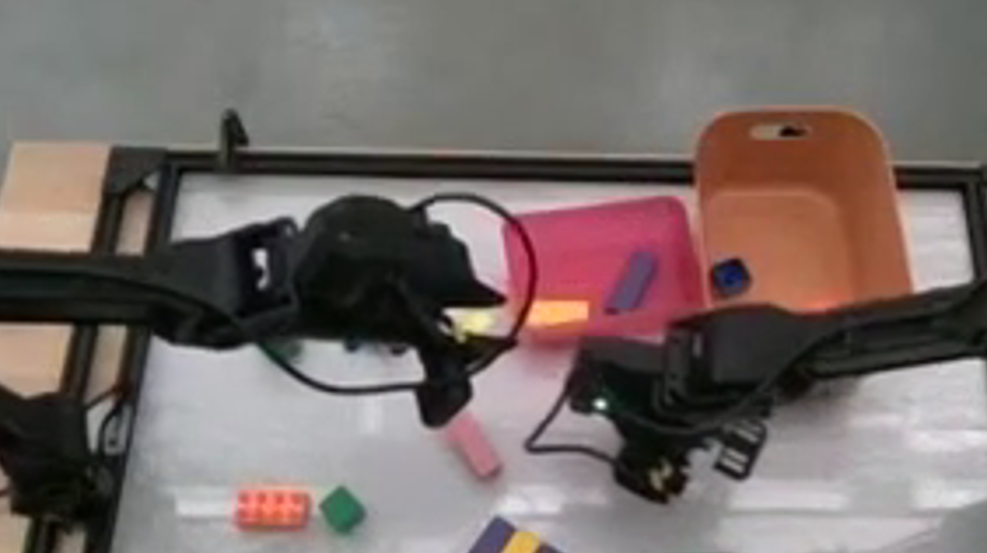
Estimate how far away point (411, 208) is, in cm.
90.3
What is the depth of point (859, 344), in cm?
74.2
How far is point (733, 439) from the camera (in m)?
0.96
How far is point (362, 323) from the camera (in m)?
0.83
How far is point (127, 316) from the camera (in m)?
0.75
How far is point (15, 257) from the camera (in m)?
0.71
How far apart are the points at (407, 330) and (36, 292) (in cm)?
26.5
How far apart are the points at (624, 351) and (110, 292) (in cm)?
36.0
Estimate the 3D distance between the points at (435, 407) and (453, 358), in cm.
3.9
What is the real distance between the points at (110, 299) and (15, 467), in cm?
25.3
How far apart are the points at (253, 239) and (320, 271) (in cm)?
6.9
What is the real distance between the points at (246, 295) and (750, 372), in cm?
35.3
